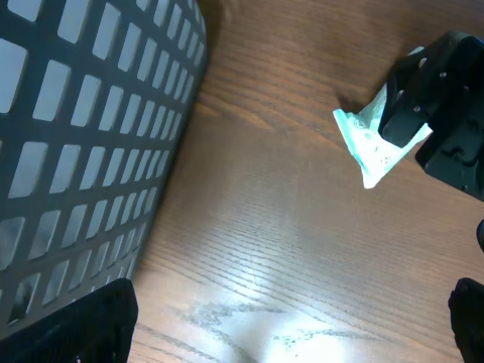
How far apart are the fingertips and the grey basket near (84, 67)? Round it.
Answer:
6 inches
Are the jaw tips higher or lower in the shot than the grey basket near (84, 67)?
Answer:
lower
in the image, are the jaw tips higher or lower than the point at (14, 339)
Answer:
higher
